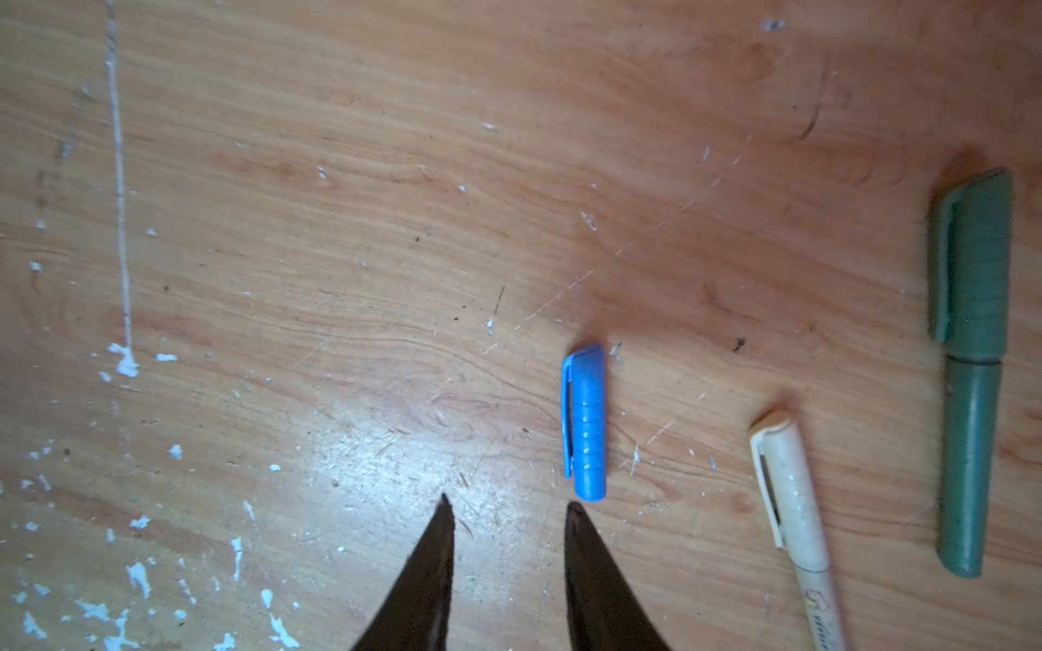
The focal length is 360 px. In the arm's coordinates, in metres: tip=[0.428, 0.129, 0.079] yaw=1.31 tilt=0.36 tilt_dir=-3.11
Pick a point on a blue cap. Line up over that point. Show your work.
Blue cap: pixel (585, 422)
Going straight down, the gripper lands at: (520, 423)
Gap right in the image ~ 0.025 m
Gap up in the image ~ 0.007 m
Image right, in the arm's axes = (cos(yaw), sin(yaw)) = (cos(1.31), sin(1.31)) = (0.258, 0.966)
Image up, in the arm's axes = (-sin(yaw), cos(yaw)) = (-0.966, 0.258)
Move = gap right * image right + gap up * image up = 0.025 * (0.258, 0.966) + 0.007 * (-0.966, 0.258) = (0.000, 0.026) m
New position = tip + move = (0.428, 0.129) + (0.000, 0.026) = (0.428, 0.155) m
Distance to move = sqrt(0.000**2 + 0.026**2) = 0.026 m
Lined up before moving (within 0.02 m)? 0.026 >= 0.02, so no
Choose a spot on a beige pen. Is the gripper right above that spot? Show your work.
Beige pen: pixel (791, 508)
Going straight down, the gripper lands at: (520, 423)
Gap right in the image ~ 0.103 m
Gap up in the image ~ -0.023 m
Image right, in the arm's axes = (cos(yaw), sin(yaw)) = (cos(1.31), sin(1.31)) = (0.258, 0.966)
Image up, in the arm's axes = (-sin(yaw), cos(yaw)) = (-0.966, 0.258)
Move = gap right * image right + gap up * image up = 0.103 * (0.258, 0.966) + (-0.023) * (-0.966, 0.258) = (0.049, 0.094) m
New position = tip + move = (0.428, 0.129) + (0.049, 0.094) = (0.477, 0.223) m
Distance to move = sqrt(0.049**2 + 0.094**2) = 0.106 m
Lined up (within 0.02 m)? 0.106 >= 0.02, so no
